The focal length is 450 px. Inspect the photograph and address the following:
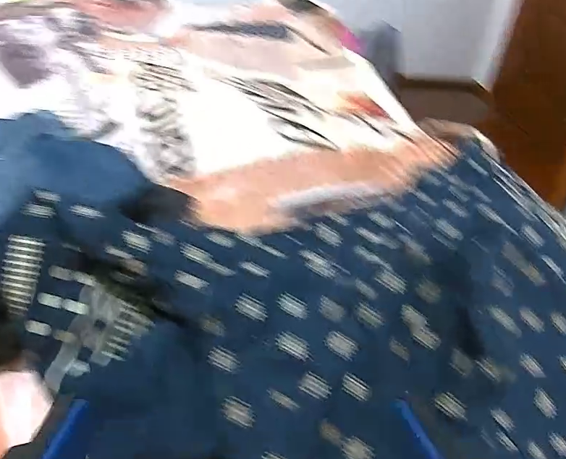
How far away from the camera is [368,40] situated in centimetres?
155.0

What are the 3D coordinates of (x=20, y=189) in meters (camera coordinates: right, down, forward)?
(-0.174, -0.031, 0.259)

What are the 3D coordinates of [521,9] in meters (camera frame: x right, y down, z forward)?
(1.230, -1.157, 1.832)

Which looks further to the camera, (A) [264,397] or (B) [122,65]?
(B) [122,65]

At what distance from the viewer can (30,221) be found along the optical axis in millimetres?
236

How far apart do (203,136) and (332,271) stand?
0.22 meters

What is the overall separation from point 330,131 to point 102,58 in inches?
14.55

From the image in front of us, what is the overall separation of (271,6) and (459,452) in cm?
88.2

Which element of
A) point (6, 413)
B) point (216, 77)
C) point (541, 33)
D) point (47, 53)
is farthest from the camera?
point (541, 33)

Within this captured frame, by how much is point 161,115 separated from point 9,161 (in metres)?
0.19

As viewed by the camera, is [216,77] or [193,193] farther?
[216,77]

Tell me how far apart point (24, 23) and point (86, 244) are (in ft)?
1.71

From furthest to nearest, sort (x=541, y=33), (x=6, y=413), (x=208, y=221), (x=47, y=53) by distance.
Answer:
(x=541, y=33)
(x=47, y=53)
(x=208, y=221)
(x=6, y=413)

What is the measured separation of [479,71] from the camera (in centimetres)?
223.3

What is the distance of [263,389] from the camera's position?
0.23 metres

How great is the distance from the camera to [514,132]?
6.697 feet

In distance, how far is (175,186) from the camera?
1.340 ft

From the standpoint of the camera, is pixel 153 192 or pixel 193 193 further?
pixel 193 193

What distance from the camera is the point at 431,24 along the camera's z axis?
6.262ft

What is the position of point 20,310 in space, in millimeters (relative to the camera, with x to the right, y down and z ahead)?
(-155, 45, 227)

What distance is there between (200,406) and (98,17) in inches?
26.67

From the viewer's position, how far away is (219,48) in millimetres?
694

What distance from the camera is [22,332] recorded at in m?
0.23
